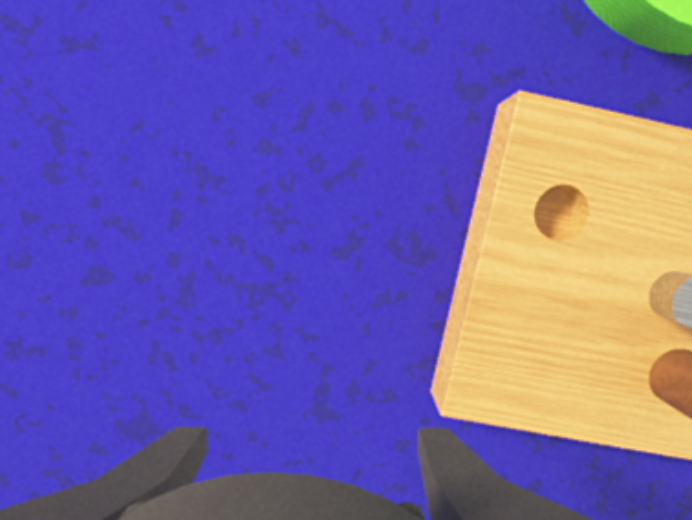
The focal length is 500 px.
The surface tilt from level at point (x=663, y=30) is 90 deg.
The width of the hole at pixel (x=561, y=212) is 1.9 cm.
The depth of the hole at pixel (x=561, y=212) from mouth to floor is 1.3 cm.
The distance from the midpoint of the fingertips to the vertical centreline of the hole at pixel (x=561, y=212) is 9.7 cm.
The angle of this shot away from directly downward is 6 deg.
